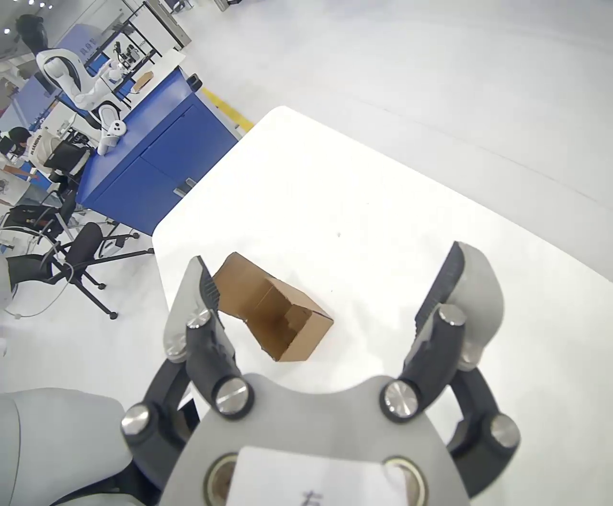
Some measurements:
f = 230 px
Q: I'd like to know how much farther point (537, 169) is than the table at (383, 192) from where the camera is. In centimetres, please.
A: Around 55.2 centimetres
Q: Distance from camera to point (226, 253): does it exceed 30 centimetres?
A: Yes
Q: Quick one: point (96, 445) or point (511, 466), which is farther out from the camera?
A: Point (96, 445)
